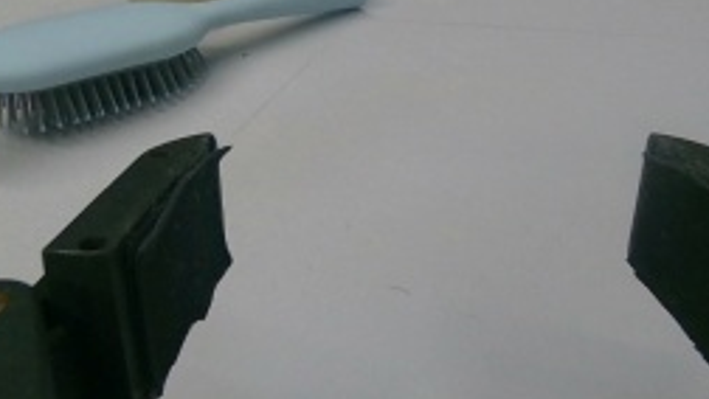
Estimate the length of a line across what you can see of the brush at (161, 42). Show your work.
Physical span ≈ 4.7 cm
Opposite edges: (154, 4), (172, 95)
Apparent span = sqrt((172 - 154)^2 + (95 - 4)^2) = 93 px
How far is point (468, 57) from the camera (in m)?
0.314
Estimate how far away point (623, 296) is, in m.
0.180
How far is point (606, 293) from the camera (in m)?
0.182
